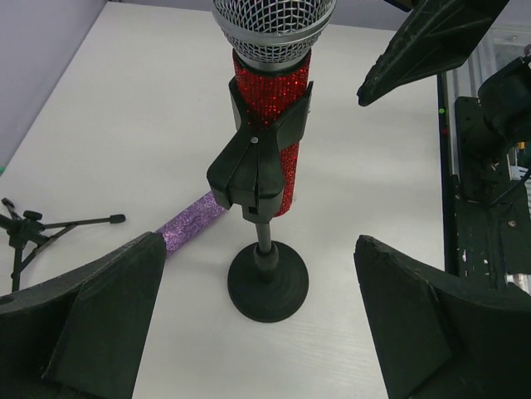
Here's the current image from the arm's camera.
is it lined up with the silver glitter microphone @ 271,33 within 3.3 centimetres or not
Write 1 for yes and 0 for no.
0
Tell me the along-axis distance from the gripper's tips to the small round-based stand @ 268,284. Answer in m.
~0.109 metres.
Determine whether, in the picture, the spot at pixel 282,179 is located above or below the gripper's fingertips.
Above.
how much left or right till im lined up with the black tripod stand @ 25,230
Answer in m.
0.306 metres to the left.
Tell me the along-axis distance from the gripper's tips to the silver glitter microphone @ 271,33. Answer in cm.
~4.6 centimetres.
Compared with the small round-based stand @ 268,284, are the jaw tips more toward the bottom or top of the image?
Top.
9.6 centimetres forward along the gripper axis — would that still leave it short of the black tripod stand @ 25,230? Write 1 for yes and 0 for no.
1
